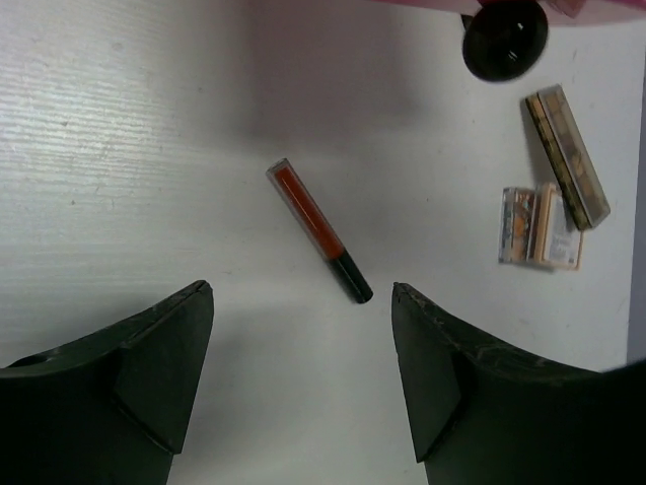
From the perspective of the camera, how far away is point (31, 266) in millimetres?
168

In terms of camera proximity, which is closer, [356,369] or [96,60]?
[96,60]

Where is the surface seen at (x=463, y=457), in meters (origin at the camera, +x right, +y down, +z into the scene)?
(0.027, 0.041, 0.076)

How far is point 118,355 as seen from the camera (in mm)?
79

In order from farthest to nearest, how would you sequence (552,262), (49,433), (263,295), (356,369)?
(552,262) > (356,369) > (263,295) > (49,433)

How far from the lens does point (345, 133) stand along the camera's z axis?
25.4 cm

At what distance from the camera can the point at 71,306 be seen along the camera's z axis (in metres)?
0.18

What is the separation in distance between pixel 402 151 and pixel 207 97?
5.44 inches

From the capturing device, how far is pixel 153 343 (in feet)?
0.31

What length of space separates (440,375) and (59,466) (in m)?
0.07

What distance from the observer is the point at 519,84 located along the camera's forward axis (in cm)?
35.3

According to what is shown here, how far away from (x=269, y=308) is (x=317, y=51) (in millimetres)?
157

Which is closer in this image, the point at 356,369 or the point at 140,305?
the point at 140,305

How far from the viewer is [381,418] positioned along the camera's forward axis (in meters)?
0.28

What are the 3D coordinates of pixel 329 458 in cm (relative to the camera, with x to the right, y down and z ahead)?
(0.4, 14.2, 25.9)

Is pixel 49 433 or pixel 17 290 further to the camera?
pixel 17 290

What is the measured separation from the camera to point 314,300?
0.25 metres

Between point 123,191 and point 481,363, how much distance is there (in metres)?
0.17

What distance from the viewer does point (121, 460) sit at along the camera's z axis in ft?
0.26

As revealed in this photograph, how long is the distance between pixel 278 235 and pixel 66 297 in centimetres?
11.0

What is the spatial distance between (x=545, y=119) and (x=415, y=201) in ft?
0.53

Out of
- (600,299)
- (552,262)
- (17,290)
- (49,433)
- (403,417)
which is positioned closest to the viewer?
(49,433)

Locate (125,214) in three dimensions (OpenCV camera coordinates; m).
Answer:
(-0.094, -0.013, 0.187)
